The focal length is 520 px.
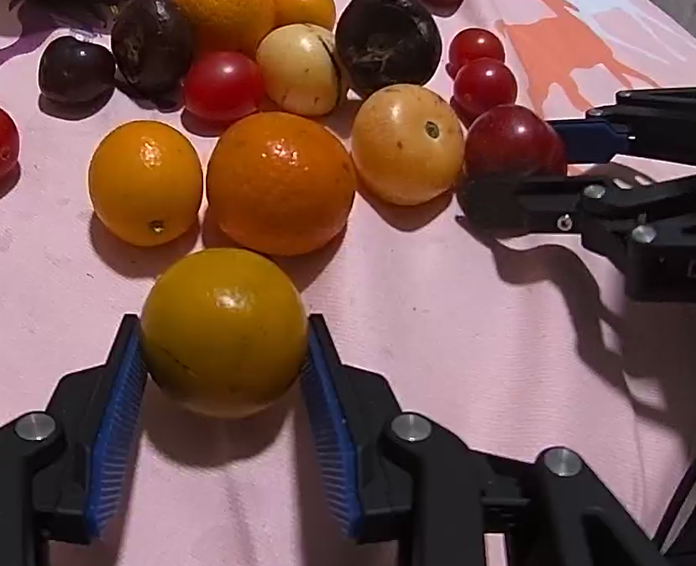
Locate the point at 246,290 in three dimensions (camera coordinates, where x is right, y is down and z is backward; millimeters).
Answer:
(-20, 2, -103)

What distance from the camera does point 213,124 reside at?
186 millimetres

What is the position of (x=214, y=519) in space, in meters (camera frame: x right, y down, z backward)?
(-0.028, 0.057, -0.111)

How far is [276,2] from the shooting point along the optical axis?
20.6 cm

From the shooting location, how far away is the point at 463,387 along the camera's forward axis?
0.146 m

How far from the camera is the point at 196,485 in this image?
115 millimetres

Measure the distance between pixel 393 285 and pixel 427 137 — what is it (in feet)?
0.167

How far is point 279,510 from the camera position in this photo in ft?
0.378

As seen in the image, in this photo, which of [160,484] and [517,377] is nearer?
[160,484]

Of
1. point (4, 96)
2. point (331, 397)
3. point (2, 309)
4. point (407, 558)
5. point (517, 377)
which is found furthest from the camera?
point (4, 96)

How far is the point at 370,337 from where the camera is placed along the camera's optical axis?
0.489 ft

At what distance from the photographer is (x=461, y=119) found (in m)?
0.222

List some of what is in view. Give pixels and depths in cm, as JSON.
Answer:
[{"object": "yellow-orange citrus", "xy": [222, 332], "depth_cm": 9.8}, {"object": "large orange", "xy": [281, 184], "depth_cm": 13.7}]

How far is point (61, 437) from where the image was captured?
0.235 ft

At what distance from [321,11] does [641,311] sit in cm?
18.7

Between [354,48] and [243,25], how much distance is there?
0.161ft

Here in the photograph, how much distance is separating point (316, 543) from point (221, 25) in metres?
0.184

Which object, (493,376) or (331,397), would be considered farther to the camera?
(493,376)
